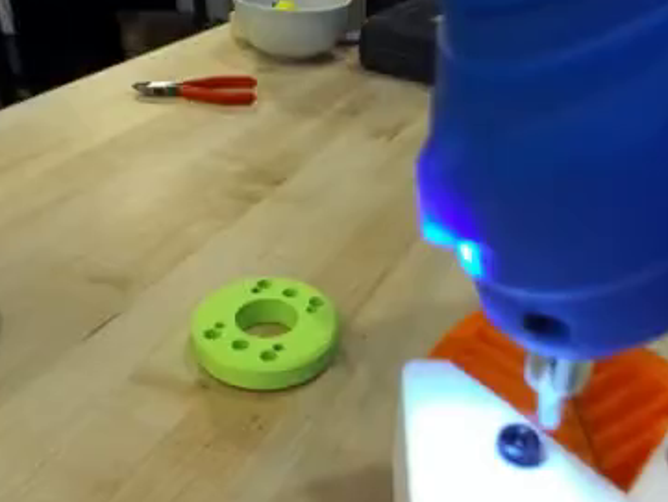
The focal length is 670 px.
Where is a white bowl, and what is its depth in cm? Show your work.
Pixel: (295, 34)
Opposite edges: (235, 19), (346, 19)
Size in the image = 346 - 235 = 111 px
Physical size ≈ 13.7 cm
Depth = focal length × physical size / size in the image = 670 × 13.7 / 111 = 82.7 cm
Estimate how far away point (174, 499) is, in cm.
32.5
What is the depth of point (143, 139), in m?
0.647
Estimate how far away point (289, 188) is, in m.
0.587
